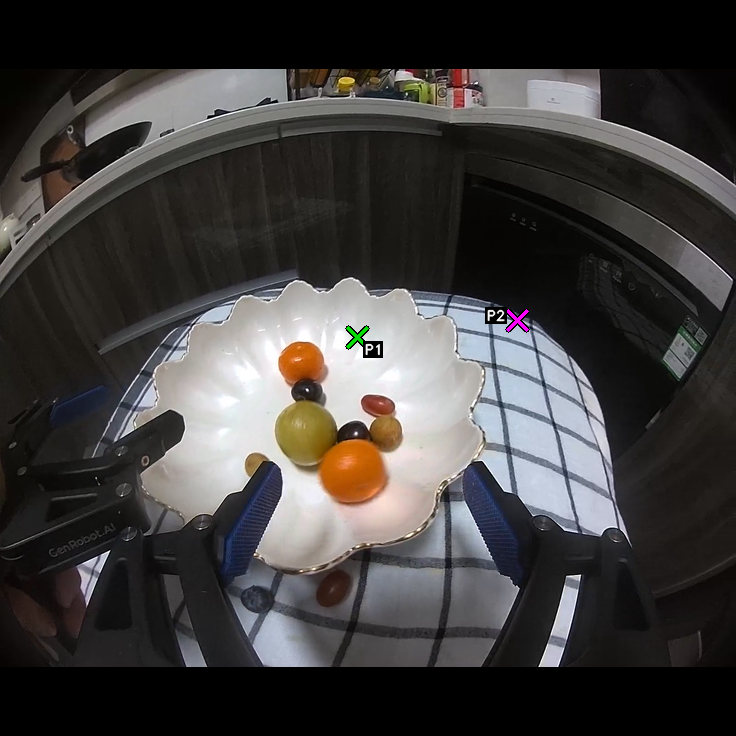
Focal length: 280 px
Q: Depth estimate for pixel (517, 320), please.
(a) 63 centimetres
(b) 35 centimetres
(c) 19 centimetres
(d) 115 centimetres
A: (b)
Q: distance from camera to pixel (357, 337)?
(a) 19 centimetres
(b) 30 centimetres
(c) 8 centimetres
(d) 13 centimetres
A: (b)
